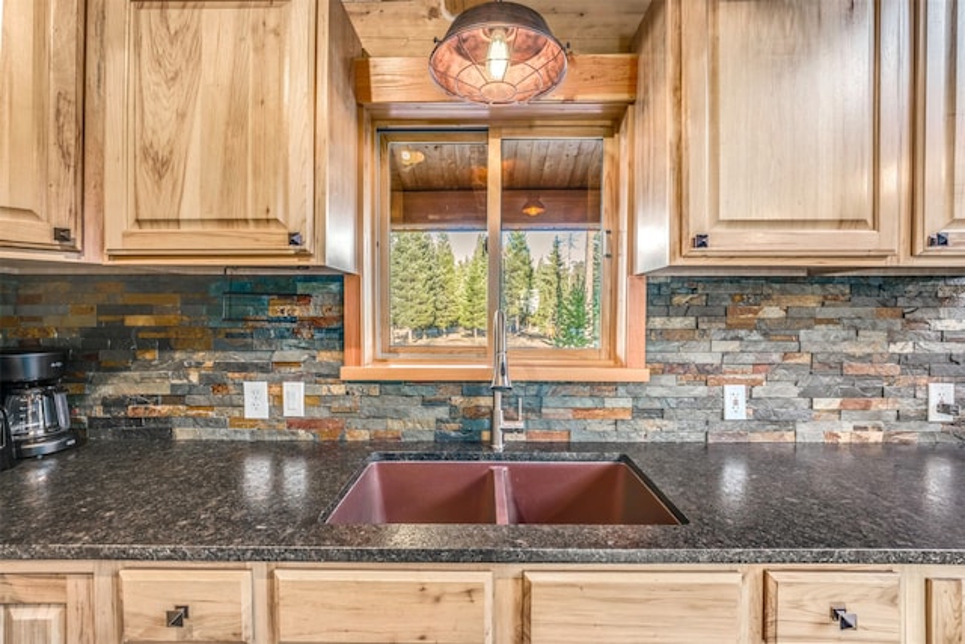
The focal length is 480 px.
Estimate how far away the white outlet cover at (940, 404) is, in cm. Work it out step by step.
Edge pixels: (942, 382), (942, 422)
Actual size ~ 12.6 cm
Size in pixels = 422 - 382 = 40 px
Distance = focal length * actual size / size in pixels = 480 * 12.6 / 40 = 151.2 cm
